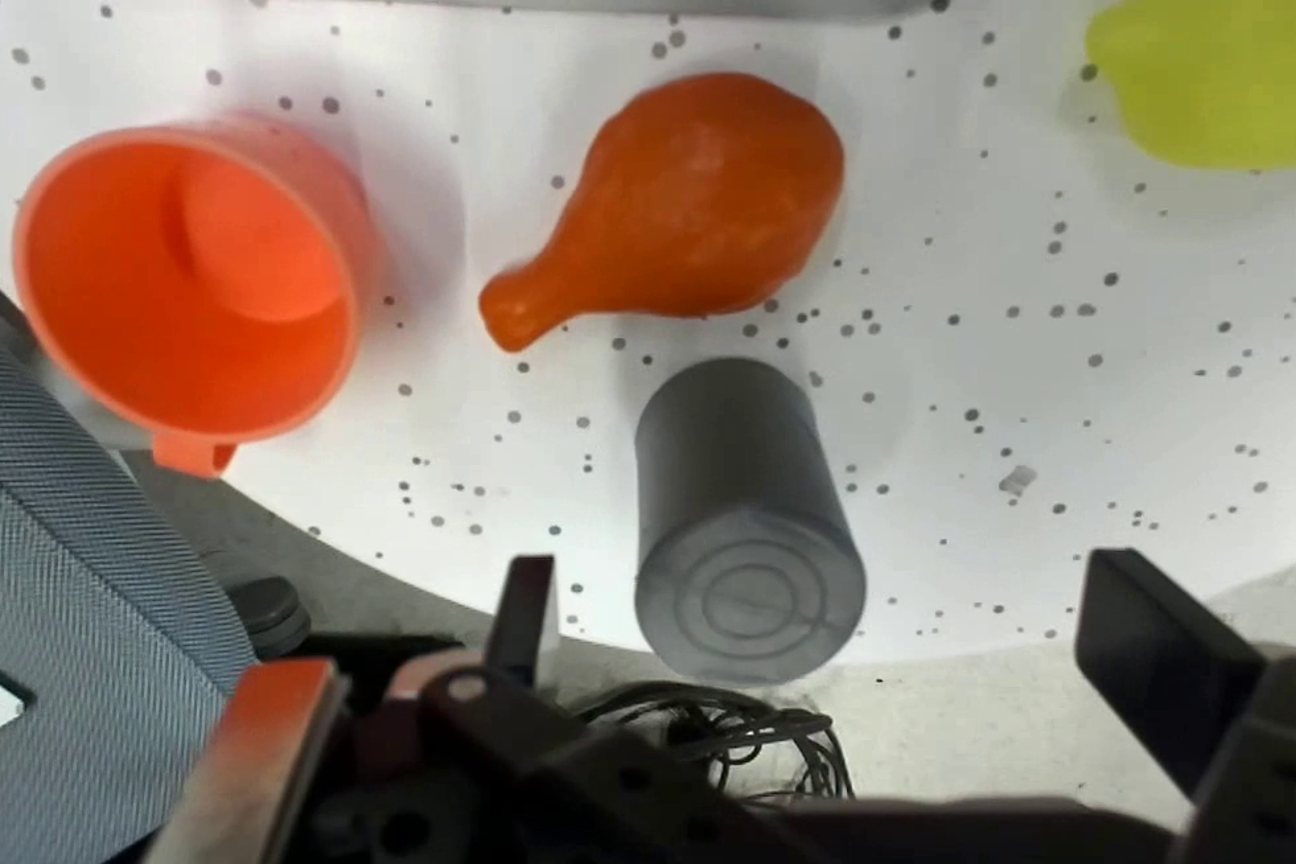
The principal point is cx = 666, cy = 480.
Prompt: Roughly where is the orange cup relative to the camera, in centimeters? Use x right, y up, z forward for the axes and give x, y, z.
Response: -9.6, 5.1, 19.9

Prompt: Camera-frame coordinates of the dull dark-gray cylinder (x right, y up, z forward), in centimeters?
Response: 1.6, -1.7, 17.4

